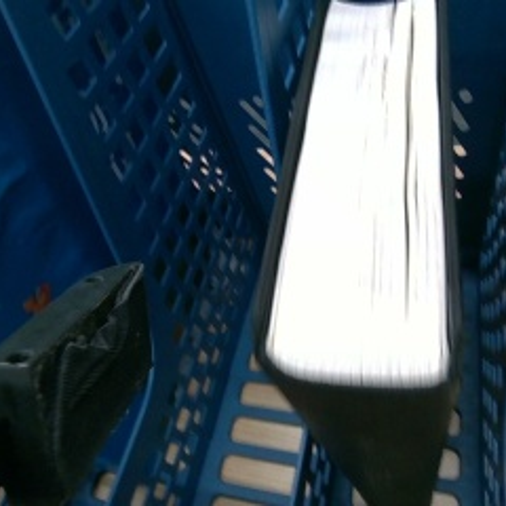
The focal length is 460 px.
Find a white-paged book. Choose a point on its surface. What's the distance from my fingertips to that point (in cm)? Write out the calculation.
Where the fingertips would meet: pixel (338, 279), depth: about 11.2 cm
White-paged book: pixel (336, 277), depth: about 9.8 cm
Forward = object depth - fingertip depth = 9.8 - 11.2 = -1.4 cm
Right of the fingertips: about -0.2 cm
Down from the fingertips: about -0.1 cm
Total distance = sqrt(forward^2 + right^2 + down^2) = sqrt((-1.4)^2 + (-0.2)^2 + (-0.1)^2) = 1.4 cm
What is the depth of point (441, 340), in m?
0.086
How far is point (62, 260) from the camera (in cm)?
20.8
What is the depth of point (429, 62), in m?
0.134
